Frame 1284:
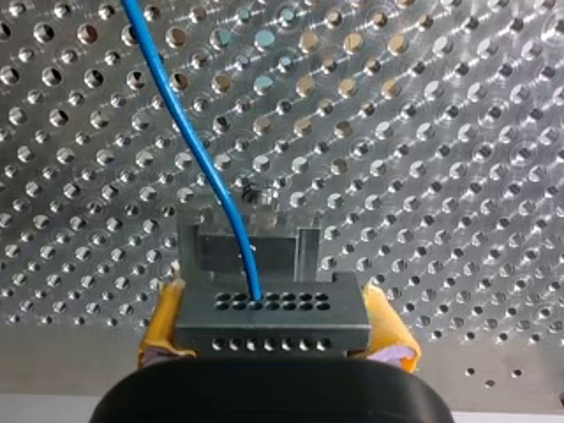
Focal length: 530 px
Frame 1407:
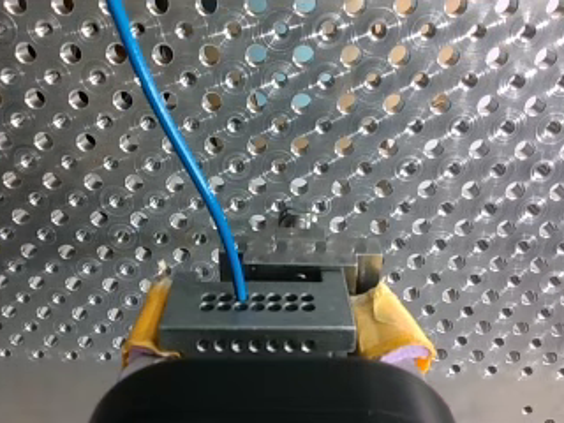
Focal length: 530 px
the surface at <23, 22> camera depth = 225 mm
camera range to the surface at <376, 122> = 241 mm
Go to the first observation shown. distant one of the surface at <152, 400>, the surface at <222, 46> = The surface at <222, 46>
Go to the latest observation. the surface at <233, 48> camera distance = 228 mm
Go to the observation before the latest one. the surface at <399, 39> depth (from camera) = 244 mm
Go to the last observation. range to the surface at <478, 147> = 245 mm
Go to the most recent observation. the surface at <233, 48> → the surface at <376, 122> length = 71 mm
